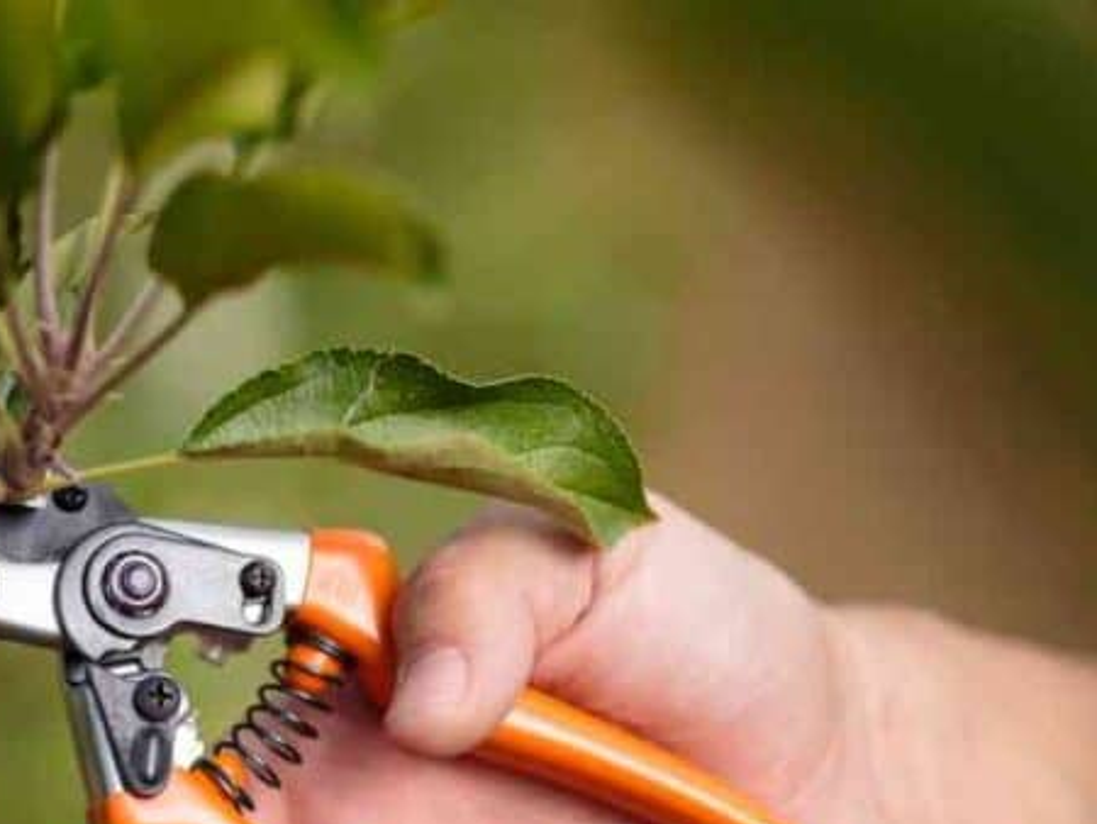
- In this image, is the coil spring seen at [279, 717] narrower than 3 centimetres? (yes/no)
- yes
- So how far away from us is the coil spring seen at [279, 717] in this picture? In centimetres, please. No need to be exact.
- About 70 centimetres.
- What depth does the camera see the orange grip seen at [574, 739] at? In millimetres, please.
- 714 millimetres, roughly.
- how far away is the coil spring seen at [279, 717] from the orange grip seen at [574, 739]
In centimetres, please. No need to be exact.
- I'd say 6 centimetres.
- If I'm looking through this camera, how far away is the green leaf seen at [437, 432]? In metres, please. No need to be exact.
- Close to 0.61 metres.
